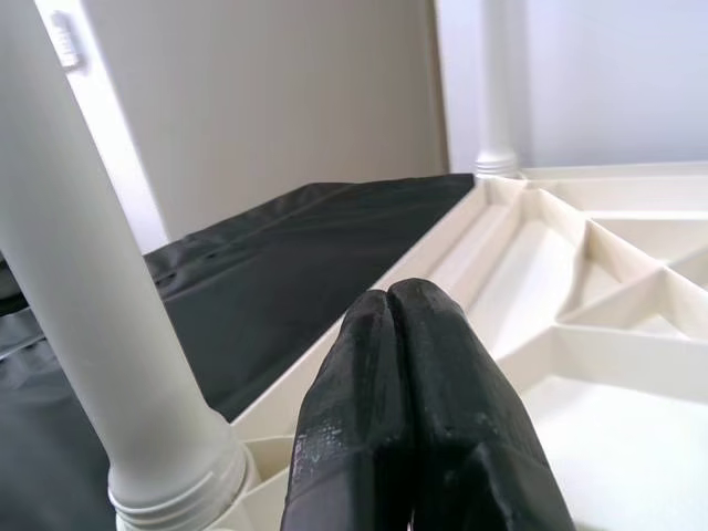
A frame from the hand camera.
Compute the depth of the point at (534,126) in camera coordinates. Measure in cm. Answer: 52.3 centimetres
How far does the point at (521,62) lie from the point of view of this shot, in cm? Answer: 51.2 centimetres
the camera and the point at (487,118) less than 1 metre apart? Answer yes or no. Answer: Yes
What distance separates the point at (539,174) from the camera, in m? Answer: 0.533 metres
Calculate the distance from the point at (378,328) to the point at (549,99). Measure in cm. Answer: 52.8 centimetres
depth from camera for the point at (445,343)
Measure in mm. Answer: 69 millimetres
